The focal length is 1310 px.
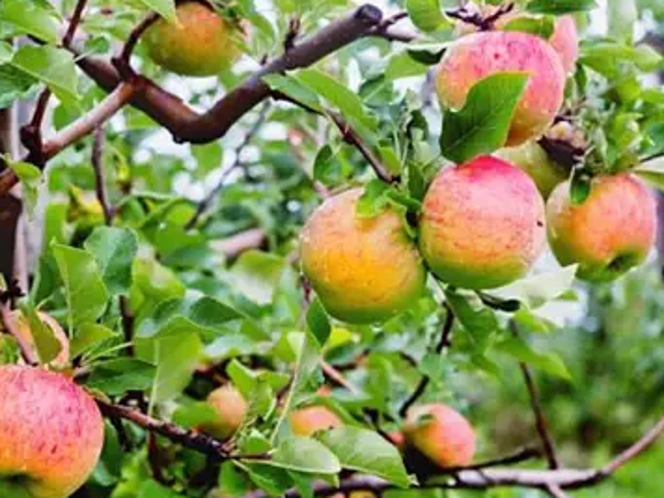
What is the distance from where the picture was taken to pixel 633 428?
9.24m

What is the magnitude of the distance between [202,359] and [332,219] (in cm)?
36

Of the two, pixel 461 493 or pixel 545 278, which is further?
pixel 461 493

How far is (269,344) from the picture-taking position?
3.84ft

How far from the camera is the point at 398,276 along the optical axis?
2.60ft

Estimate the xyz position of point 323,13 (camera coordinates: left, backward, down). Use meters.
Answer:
(0.01, -0.92, -0.16)

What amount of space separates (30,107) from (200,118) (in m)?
0.38

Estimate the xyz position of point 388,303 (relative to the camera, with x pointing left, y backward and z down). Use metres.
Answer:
(-0.03, -0.80, 0.03)

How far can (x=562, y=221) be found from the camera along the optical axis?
2.99ft

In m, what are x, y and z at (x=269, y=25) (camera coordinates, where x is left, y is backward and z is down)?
(0.04, -0.91, -0.16)

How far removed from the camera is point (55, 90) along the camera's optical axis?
79 centimetres

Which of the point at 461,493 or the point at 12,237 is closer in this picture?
the point at 12,237

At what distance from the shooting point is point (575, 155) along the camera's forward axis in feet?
2.99

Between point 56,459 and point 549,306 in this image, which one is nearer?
point 56,459

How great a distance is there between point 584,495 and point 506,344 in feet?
19.2

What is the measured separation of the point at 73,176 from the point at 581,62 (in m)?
0.74

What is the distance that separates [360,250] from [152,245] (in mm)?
463

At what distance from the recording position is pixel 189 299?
0.91m

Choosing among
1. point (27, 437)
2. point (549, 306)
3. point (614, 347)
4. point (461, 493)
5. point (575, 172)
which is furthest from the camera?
point (614, 347)

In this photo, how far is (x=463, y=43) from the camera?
79 cm

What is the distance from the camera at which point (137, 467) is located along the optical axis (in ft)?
4.00

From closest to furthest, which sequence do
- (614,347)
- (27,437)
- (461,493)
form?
(27,437) → (461,493) → (614,347)

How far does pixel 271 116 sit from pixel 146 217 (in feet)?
0.49
